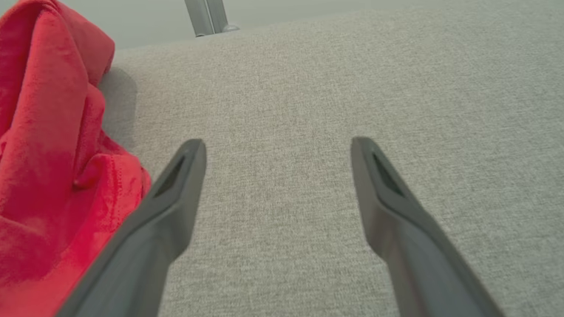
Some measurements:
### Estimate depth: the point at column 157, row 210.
approximately 8.0 centimeters

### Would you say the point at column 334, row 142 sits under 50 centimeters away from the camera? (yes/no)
yes

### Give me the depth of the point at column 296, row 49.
approximately 33.5 centimeters

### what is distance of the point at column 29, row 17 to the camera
approximately 19.0 centimeters

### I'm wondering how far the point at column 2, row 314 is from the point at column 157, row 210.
approximately 13.3 centimeters

